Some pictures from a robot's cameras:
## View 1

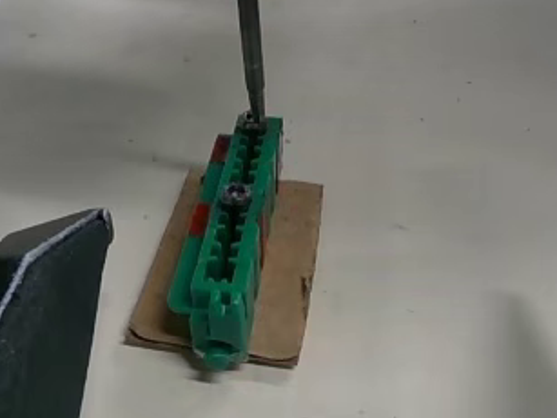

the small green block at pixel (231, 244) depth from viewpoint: 11.7 cm
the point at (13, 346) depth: 6.9 cm
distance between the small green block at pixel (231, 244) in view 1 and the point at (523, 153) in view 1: 7.0 cm
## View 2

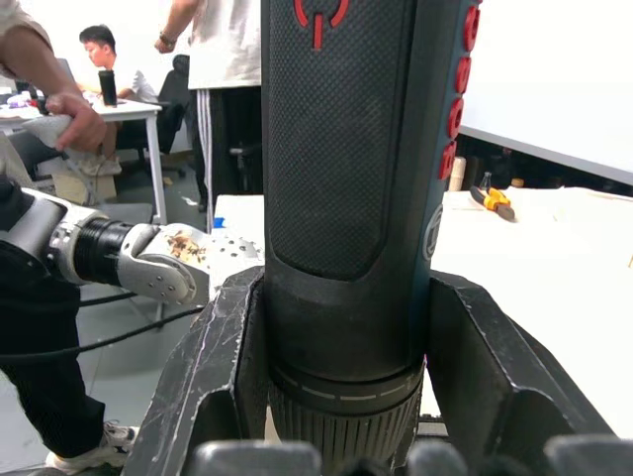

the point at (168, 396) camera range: 5.8 cm
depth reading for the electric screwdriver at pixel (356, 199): 6.5 cm
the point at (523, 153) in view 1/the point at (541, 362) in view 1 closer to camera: the point at (541, 362) in view 1
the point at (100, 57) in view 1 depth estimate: 17.0 cm
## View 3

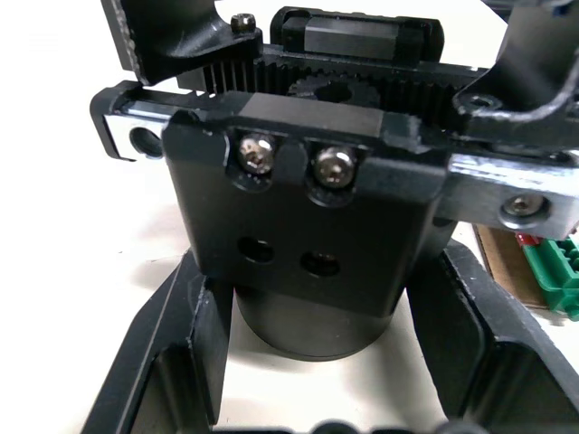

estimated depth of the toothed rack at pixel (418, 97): 6.7 cm
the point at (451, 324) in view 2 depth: 7.6 cm
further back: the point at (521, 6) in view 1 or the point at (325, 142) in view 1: the point at (521, 6) in view 1
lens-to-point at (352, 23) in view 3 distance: 7.2 cm
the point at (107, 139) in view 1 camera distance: 15.0 cm
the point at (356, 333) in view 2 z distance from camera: 7.5 cm
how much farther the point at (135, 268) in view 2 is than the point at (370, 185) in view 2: 23.0 cm
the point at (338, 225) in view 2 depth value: 6.7 cm
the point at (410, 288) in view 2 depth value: 7.4 cm
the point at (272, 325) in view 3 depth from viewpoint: 7.8 cm
